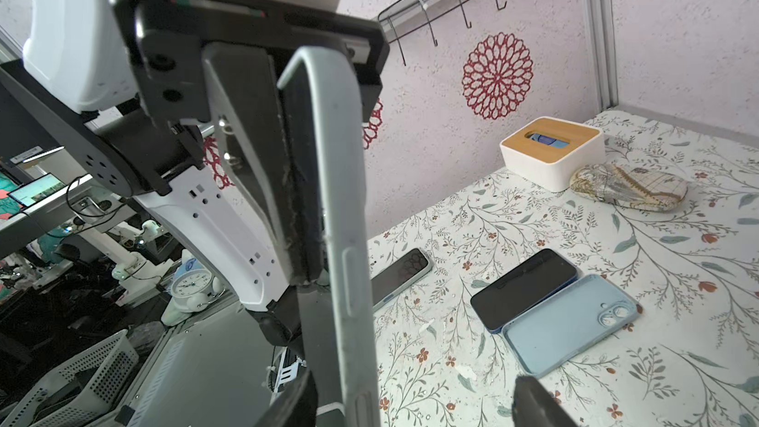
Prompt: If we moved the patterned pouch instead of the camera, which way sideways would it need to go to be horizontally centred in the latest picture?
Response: Left

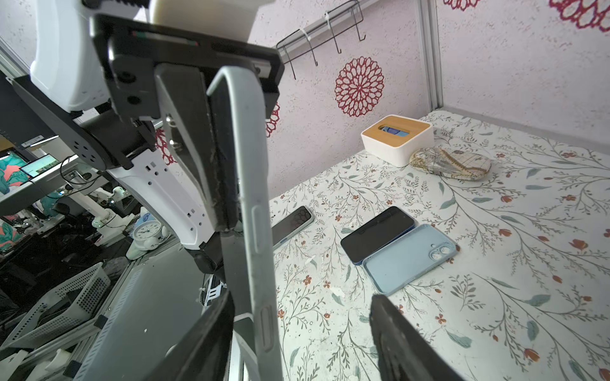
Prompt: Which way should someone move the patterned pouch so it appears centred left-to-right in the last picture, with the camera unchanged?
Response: Left

